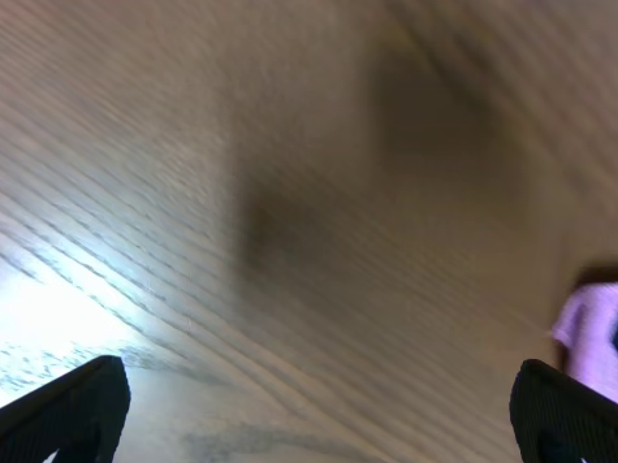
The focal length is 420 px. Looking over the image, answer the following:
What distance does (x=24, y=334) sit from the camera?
183 millimetres

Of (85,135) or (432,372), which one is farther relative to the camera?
(432,372)

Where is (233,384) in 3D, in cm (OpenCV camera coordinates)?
(-3.6, 7.3, 20.2)

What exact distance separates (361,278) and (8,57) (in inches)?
7.17

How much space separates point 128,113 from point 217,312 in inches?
3.85

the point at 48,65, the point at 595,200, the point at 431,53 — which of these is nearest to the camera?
the point at 48,65

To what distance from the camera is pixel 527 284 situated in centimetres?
23.0

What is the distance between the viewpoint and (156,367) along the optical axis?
0.20 meters

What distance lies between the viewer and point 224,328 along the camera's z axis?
200mm

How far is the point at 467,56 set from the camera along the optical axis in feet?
0.70

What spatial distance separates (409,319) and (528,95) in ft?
0.45

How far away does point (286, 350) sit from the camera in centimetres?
20.6

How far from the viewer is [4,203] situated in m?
0.18

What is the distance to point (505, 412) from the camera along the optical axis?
233 mm

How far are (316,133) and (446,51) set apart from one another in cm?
8.0

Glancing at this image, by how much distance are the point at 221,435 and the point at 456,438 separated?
125 mm

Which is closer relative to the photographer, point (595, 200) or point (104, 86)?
point (104, 86)

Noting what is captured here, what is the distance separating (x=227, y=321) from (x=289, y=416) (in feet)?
0.19

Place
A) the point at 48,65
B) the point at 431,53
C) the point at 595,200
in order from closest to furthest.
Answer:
the point at 48,65, the point at 431,53, the point at 595,200

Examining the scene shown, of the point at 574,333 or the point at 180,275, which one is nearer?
the point at 180,275

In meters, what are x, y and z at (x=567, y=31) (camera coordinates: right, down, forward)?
(0.141, -0.109, 0.226)

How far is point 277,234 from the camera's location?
0.662 ft

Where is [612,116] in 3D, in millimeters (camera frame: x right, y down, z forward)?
(172, -65, 234)
